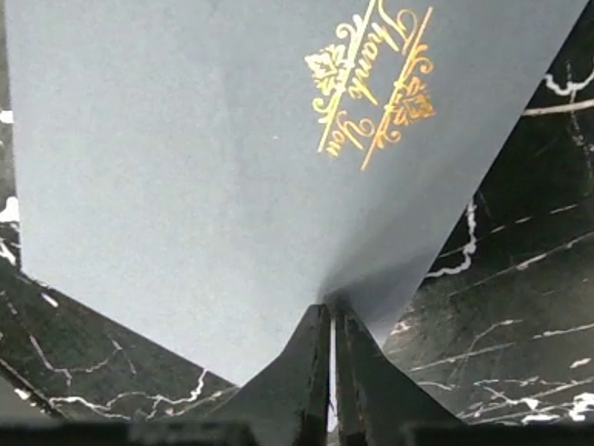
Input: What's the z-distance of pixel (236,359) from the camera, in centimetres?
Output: 17.9 cm or so.
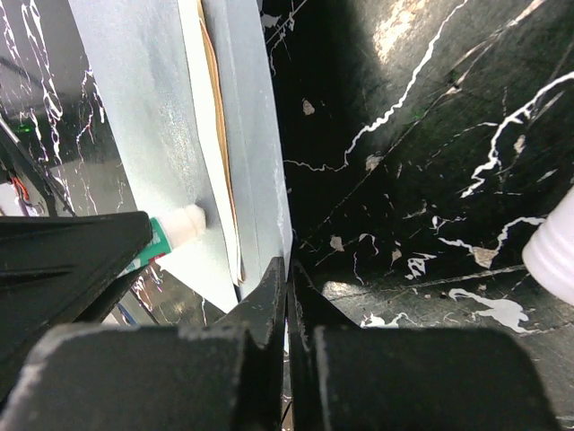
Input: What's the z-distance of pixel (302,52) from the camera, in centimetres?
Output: 10.3 cm or so.
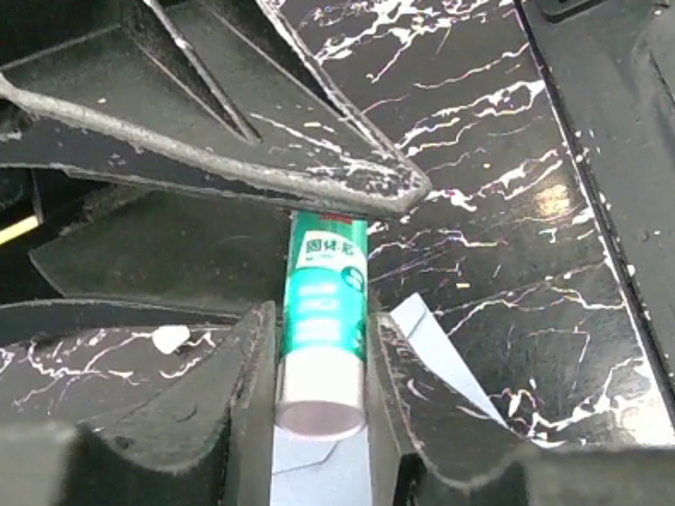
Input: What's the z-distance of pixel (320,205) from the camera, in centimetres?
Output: 13.3 cm or so.
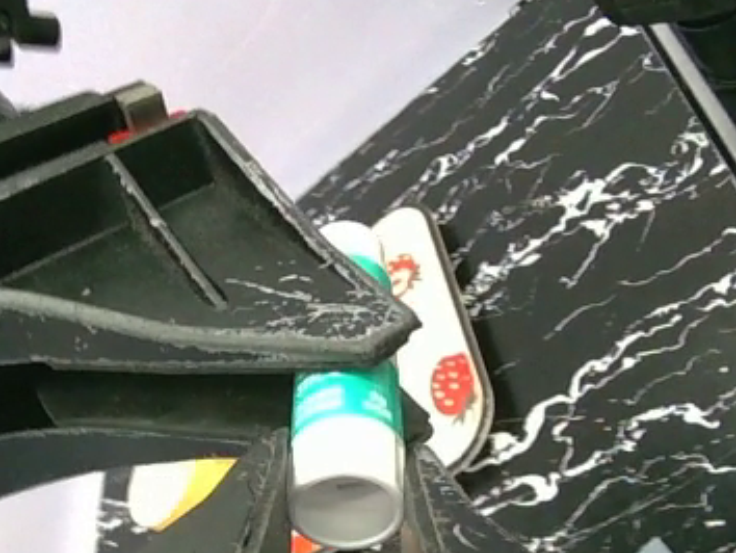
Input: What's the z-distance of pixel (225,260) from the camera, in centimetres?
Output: 16.2 cm or so.
